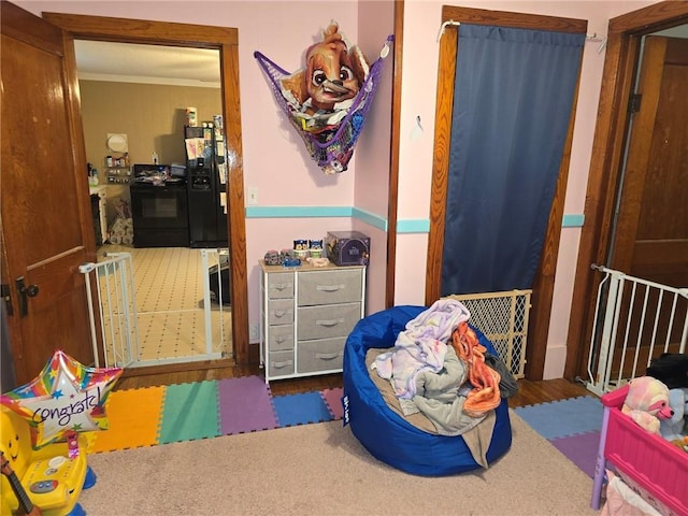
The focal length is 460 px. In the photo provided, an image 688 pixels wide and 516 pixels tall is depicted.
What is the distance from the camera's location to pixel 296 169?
2.99 metres

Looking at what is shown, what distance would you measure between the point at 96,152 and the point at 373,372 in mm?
6393

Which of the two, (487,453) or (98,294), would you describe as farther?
(98,294)

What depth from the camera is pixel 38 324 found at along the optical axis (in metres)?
2.19

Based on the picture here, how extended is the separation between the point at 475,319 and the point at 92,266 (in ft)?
7.41

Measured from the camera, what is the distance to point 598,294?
9.18ft

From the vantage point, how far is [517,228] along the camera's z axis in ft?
8.64

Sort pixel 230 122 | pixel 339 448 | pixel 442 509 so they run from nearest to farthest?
pixel 442 509
pixel 339 448
pixel 230 122

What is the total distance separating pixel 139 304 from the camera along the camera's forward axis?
4242 millimetres

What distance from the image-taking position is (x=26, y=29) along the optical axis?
2131mm

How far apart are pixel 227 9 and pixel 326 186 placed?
1178mm

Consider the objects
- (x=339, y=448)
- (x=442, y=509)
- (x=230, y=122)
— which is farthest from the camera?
(x=230, y=122)

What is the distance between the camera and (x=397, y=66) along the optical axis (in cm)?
230

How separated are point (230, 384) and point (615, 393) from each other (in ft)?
6.75

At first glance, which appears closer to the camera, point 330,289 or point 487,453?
point 487,453

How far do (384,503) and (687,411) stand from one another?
4.07 ft

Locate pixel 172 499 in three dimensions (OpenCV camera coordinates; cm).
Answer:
(-70, 98, 189)

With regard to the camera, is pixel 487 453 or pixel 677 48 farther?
pixel 677 48

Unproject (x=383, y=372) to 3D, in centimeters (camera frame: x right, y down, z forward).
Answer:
(19, 54, 221)

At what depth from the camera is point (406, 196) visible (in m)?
2.48

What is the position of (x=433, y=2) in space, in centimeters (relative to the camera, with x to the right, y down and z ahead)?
(44, -127, 230)

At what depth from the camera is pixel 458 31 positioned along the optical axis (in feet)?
7.62

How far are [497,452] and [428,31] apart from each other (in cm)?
204
